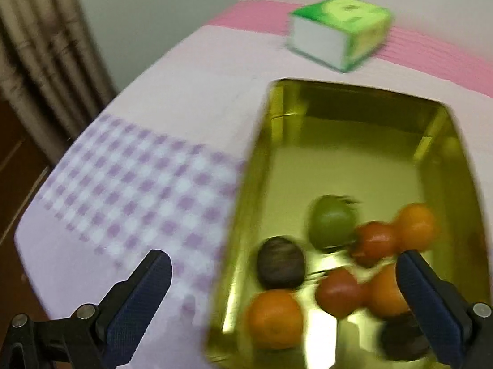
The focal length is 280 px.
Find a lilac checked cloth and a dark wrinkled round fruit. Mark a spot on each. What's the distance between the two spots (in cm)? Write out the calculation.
Lilac checked cloth: pixel (132, 189), depth ≈ 22.9 cm
Dark wrinkled round fruit: pixel (279, 260), depth ≈ 16.8 cm
Difference across the image ≈ 14.4 cm
Depth difference = 22.9 − 16.8 = 6.1 cm
Total distance = √(difference across the image² + depth difference²) = √(14.4² + 6.1²) = 15.6 cm
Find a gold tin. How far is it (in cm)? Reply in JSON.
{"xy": [388, 150], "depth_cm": 25.4}
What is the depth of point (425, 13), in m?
0.392
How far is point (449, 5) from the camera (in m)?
0.357
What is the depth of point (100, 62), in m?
0.833
